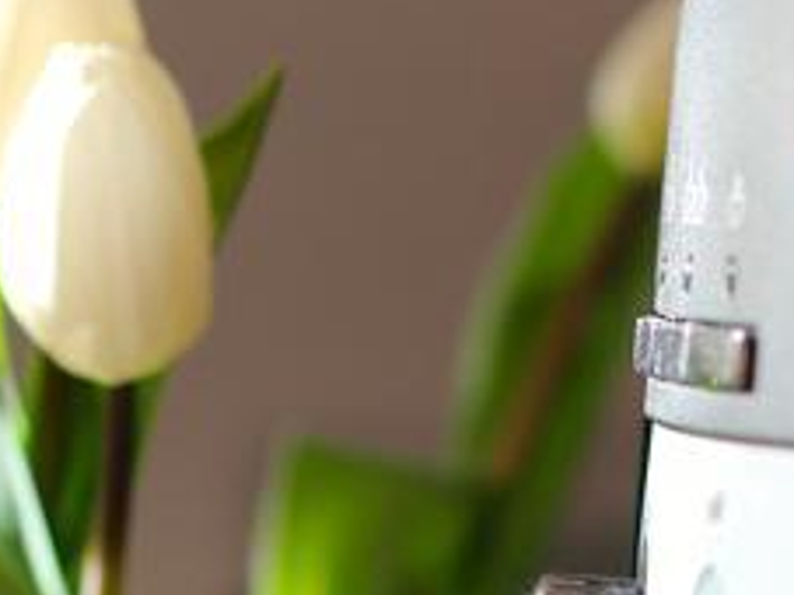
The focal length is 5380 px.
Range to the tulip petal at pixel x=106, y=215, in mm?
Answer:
801 millimeters
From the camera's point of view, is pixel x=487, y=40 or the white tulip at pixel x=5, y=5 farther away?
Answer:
pixel x=487, y=40
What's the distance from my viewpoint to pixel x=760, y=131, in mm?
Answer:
659 millimeters
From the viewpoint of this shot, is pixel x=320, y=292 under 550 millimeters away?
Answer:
nope
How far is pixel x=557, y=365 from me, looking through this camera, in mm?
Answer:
983 millimeters
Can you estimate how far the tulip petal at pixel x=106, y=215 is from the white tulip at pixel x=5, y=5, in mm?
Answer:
39 millimeters
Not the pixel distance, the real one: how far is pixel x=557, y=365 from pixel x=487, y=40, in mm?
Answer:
369 millimeters
